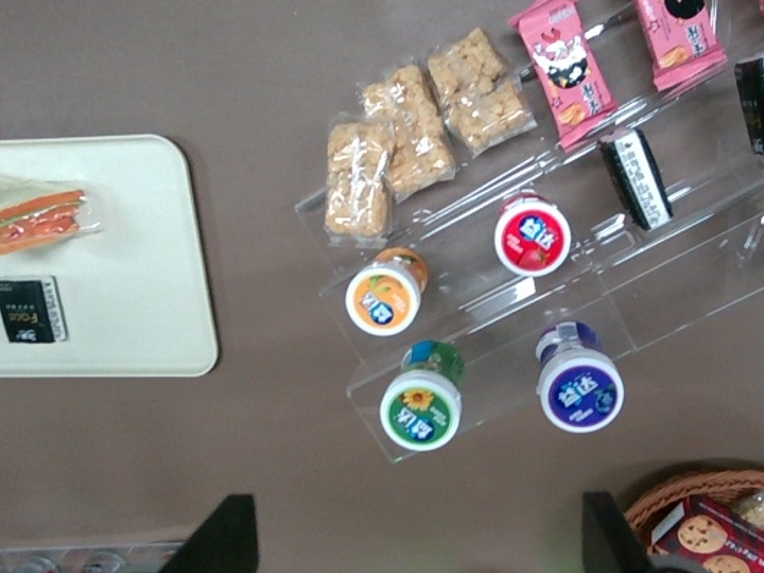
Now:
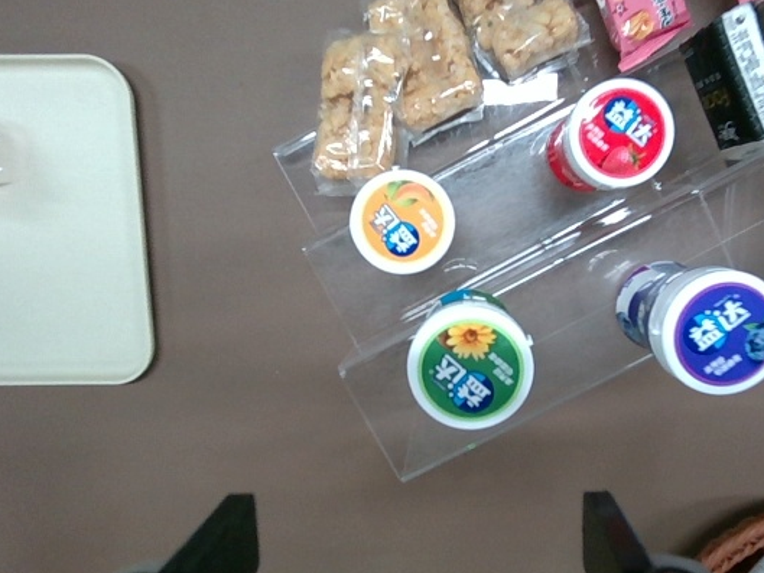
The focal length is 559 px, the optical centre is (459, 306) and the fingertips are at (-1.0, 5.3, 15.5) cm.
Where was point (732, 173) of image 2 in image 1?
[623, 256]
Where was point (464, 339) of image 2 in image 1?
[414, 399]
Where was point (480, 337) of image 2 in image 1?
[424, 397]
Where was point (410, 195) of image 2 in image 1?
[386, 285]
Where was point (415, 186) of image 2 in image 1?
[388, 279]
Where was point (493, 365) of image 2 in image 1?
[433, 414]
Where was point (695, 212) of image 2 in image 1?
[595, 284]
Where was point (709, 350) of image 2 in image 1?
[571, 406]
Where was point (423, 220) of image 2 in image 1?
[395, 301]
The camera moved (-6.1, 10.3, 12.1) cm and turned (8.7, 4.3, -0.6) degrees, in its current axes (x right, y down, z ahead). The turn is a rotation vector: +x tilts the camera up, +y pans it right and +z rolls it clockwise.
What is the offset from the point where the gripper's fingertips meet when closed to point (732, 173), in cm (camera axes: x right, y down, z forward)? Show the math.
Same point in image 1: (623, 256)
Lens distortion: small
Corrected for the turn = (623, 256) rotated by (-8.7, -4.3, 0.6) degrees = (578, 343)
Shift in y = 343 - 173 = 170 px
Pixels from centre = 343 - 306 = 37 px
Depth = (focal length × move down - pixels from centre × move ahead) / shift = (559 × 10.3 - 37 × 12.1) / 170 = (5757.7 - 447.7) / 170 = 5310 / 170 = 31.2 cm
Right of the camera ≈ 15.4 cm
Down from the camera ≈ -7.5 cm
From the fingertips = (right, down, depth) - fingertips = (15.4, -7.5, 31.2) - (-1.0, 5.3, 15.5) = (16.4, -12.8, 15.7) cm
Would closing now pinch that exact spot? no
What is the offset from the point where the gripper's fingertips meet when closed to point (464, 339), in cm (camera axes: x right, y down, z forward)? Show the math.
Same point in image 1: (414, 399)
Lens distortion: small
Corrected for the turn = (414, 399) rotated by (-8.7, -4.3, 0.6) degrees = (367, 490)
Shift in y = 490 - 339 = 151 px
Pixels from centre = 490 - 306 = 184 px
Depth = (focal length × move down - pixels from centre × move ahead) / shift = (559 × 10.3 - 184 × 12.1) / 151 = (5757.7 - 2226.4) / 151 = 3531.3 / 151 = 23.4 cm
Right of the camera = (x - centre x) × depth / focal length = (464 - 459) × 23.4 / 559 = 0.2 cm
Down from the camera = (y - centre y) × depth / focal length = (339 - 306) × 23.4 / 559 = 1.4 cm
From the fingertips = (right, down, depth) - fingertips = (0.2, 1.4, 23.4) - (-1.0, 5.3, 15.5) = (1.2, -3.9, 7.9) cm
Would closing now pinch that exact spot? no
